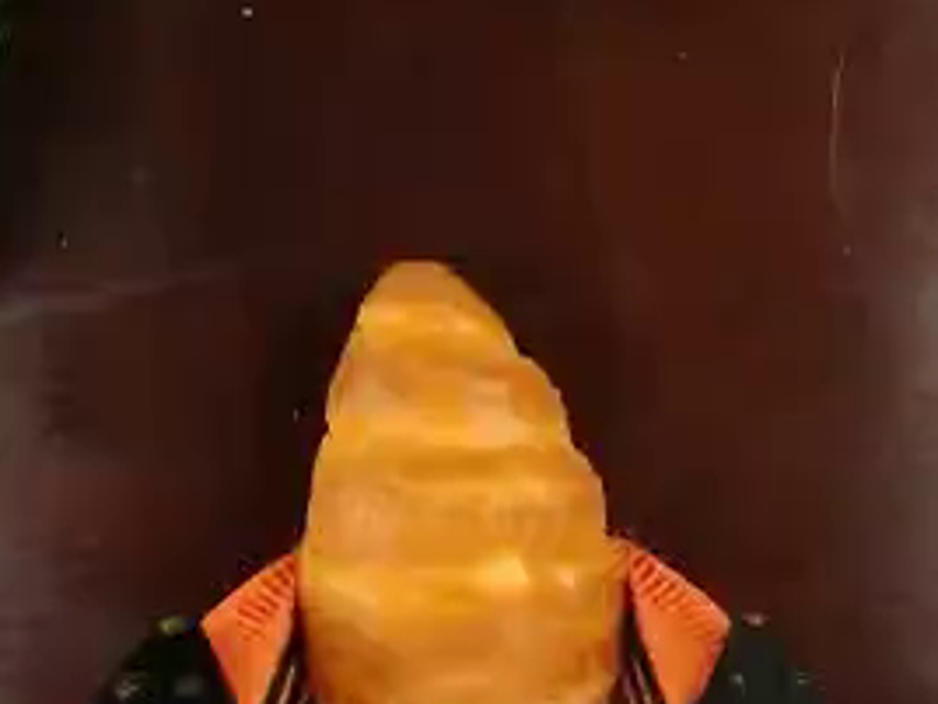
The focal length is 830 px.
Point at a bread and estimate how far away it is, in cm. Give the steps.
Position in the image: (460, 569)
Opposite edges: (302, 604), (617, 604)
Size in pixels = 617 - 302 = 315 px
Real size ≈ 5.9 cm
Depth = focal length × real size / size in pixels = 830 × 5.9 / 315 = 15.5 cm
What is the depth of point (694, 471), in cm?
19.2
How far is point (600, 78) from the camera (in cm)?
18.1
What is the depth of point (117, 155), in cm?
18.2
